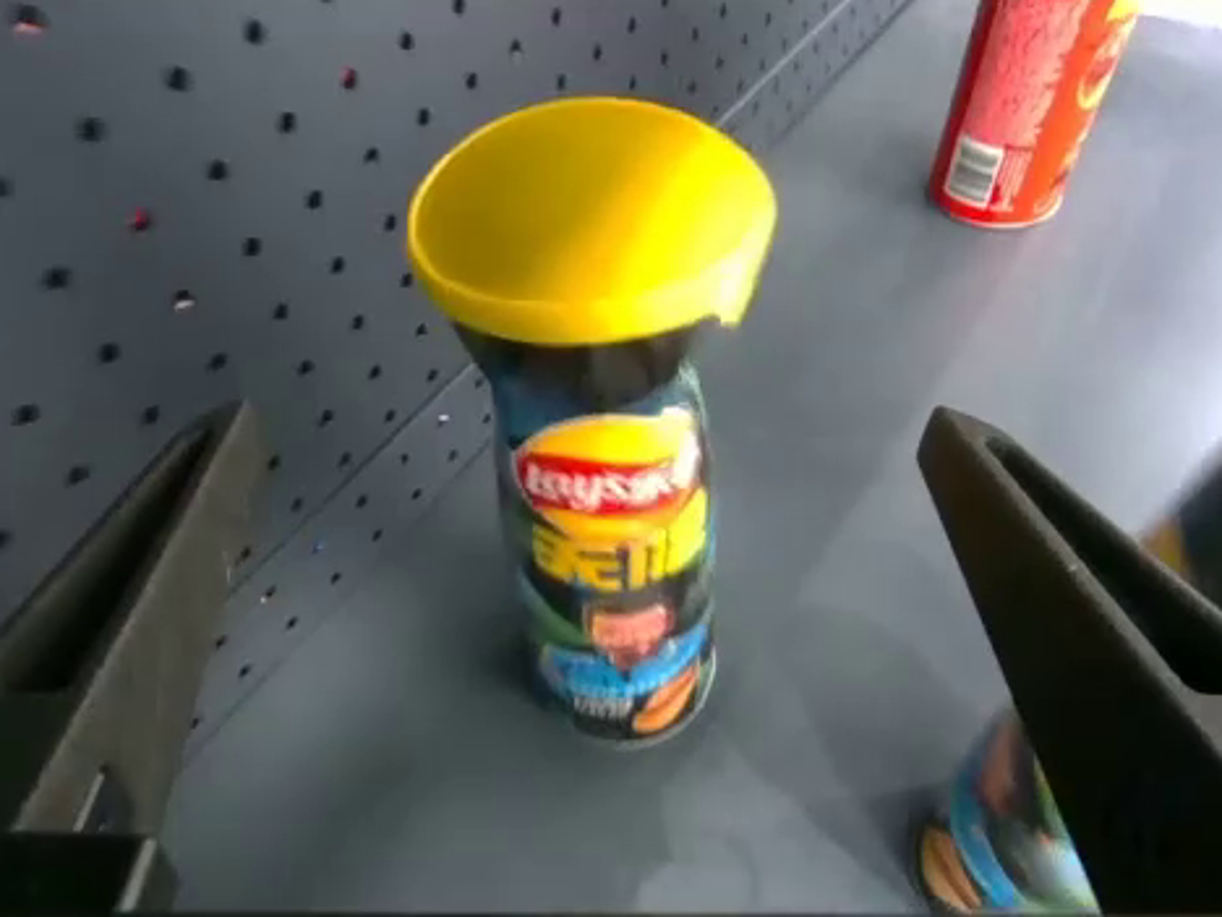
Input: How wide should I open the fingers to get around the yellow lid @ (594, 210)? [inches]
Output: 2.7 inches
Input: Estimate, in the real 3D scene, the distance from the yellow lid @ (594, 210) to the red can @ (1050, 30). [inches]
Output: 12.9 inches
